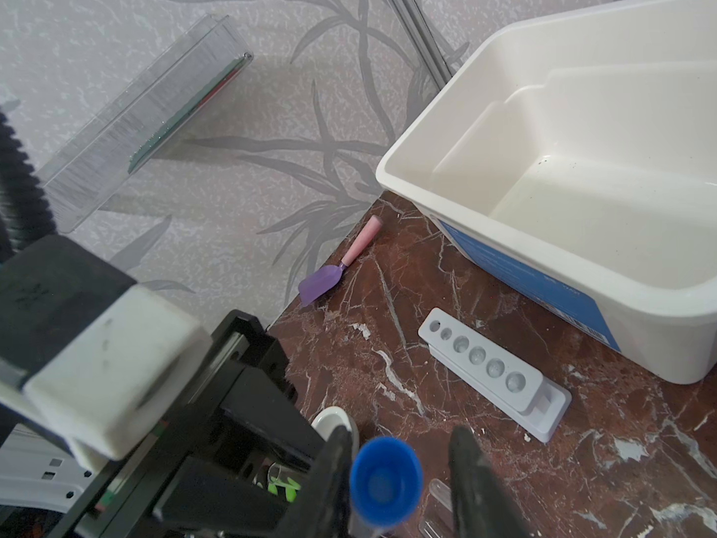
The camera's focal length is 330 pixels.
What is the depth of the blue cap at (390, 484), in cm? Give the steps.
Actual span ≈ 1.6 cm
Edges: (349, 490), (423, 480)
Span in pixels = √((423 − 349)² + (490 − 480)²) = 75 px
Depth = focal length × actual span / span in pixels = 330 × 1.6 / 75 = 7.0 cm
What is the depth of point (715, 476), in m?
0.23
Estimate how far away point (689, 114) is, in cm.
29.9
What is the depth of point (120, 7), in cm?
48.7
